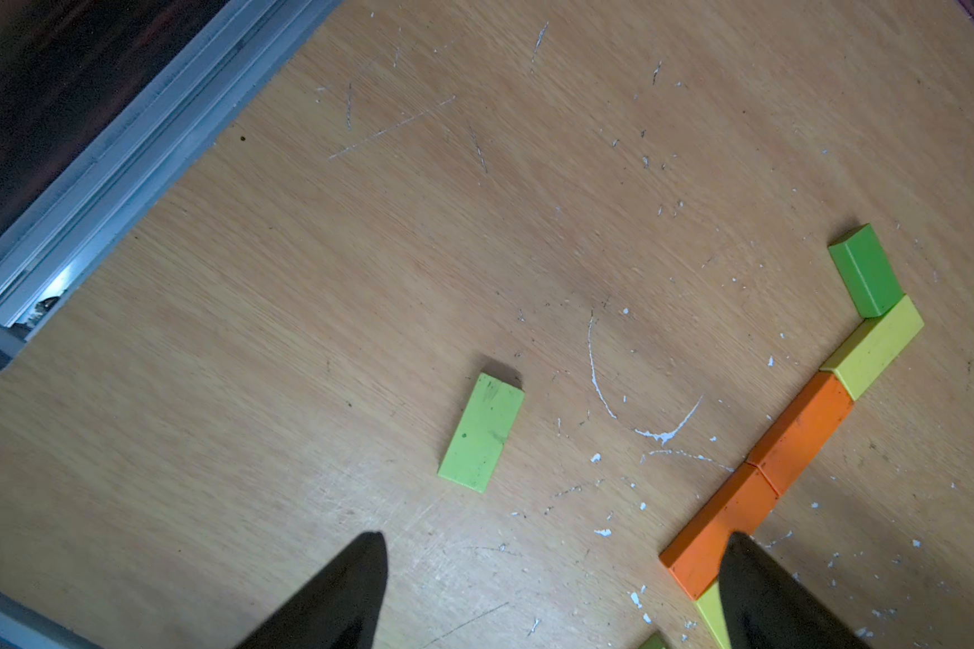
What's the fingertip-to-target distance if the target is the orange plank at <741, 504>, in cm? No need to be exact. about 22 centimetres
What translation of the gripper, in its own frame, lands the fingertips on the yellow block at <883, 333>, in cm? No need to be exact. right by 26 centimetres / down by 4 centimetres / forward by 20 centimetres
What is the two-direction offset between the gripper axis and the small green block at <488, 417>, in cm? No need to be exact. left by 3 centimetres / down by 5 centimetres
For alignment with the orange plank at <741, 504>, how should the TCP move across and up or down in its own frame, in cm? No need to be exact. right by 14 centimetres / down by 12 centimetres
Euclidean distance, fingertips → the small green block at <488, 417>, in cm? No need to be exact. about 13 centimetres
